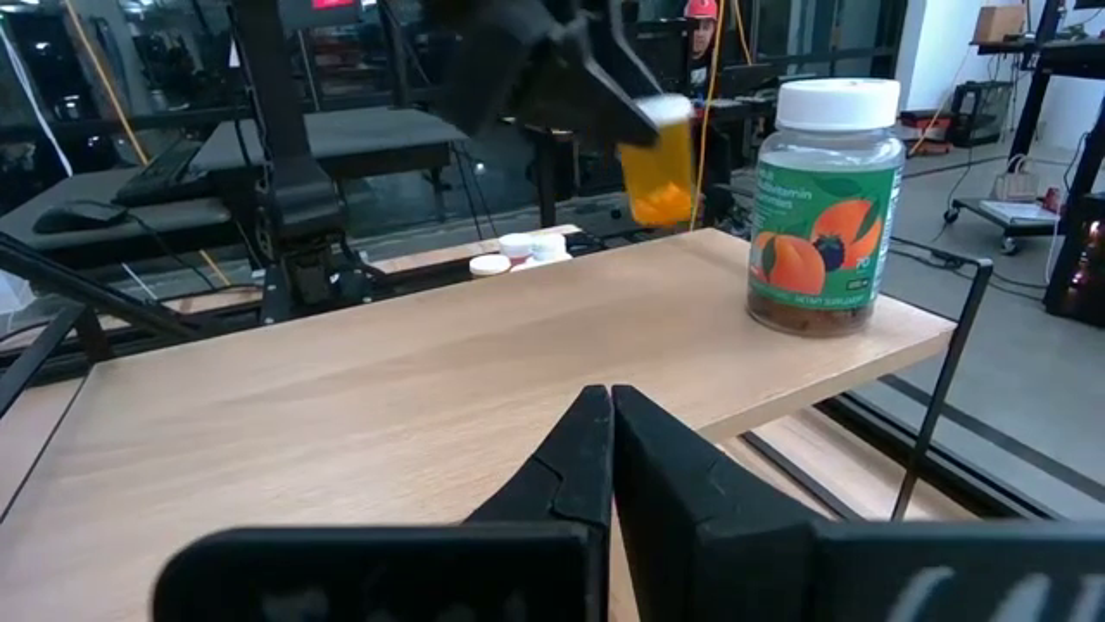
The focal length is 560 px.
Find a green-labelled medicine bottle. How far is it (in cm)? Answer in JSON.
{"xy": [824, 206], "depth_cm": 25.4}
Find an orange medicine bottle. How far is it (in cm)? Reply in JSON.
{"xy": [658, 173], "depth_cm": 33.4}
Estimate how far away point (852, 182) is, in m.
0.249
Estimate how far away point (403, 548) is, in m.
0.035
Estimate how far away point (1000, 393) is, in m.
1.826
